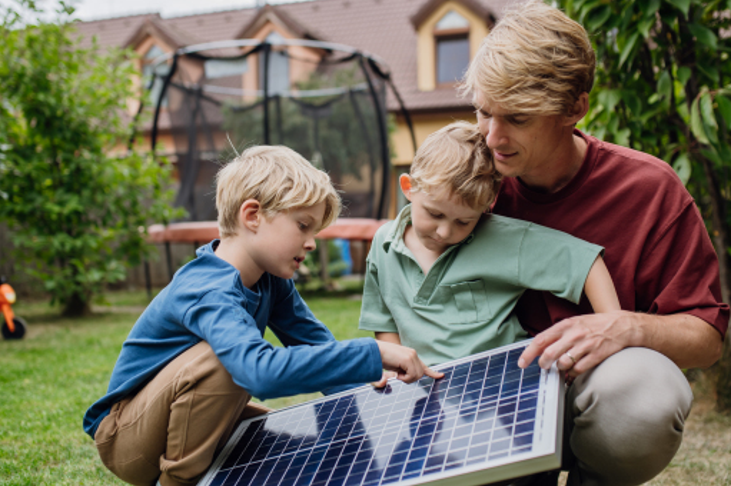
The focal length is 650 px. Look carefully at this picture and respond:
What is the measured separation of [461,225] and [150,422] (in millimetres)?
952

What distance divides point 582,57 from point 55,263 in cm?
619

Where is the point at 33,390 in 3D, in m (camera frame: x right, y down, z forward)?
(-1.78, 0.80, 3.54)

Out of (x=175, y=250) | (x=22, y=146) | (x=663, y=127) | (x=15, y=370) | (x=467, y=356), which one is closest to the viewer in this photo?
(x=467, y=356)

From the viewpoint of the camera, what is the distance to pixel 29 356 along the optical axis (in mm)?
4508

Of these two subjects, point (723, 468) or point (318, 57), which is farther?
point (318, 57)

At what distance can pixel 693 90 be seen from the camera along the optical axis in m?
2.81

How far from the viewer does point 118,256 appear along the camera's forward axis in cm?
691

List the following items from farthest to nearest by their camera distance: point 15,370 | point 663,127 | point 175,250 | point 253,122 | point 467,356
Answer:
point 175,250 → point 253,122 → point 15,370 → point 663,127 → point 467,356

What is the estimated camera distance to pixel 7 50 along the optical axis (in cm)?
605

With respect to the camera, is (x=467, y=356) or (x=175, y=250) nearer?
(x=467, y=356)

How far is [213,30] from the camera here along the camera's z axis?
50.6ft

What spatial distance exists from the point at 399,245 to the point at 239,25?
14651mm

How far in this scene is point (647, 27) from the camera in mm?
2372

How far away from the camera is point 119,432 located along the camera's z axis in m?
1.66

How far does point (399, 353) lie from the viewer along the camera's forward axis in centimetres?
149

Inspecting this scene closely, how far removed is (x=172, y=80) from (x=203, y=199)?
1790 mm

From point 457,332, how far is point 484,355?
190 mm

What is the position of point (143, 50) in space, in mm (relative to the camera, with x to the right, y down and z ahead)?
(-4566, -3966, 13528)

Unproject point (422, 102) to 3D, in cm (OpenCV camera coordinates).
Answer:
(110, -271, 1249)

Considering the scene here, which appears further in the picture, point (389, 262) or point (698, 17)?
point (698, 17)

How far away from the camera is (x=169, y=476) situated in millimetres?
1597

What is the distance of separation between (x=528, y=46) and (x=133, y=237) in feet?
19.6
